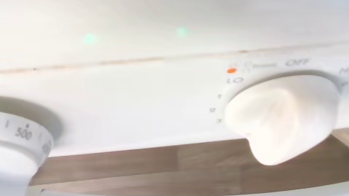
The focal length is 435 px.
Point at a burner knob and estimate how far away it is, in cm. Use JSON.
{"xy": [280, 116], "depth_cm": 17.6}
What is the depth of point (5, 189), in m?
0.178
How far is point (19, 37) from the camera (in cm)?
14.0
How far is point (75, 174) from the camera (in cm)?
103.0
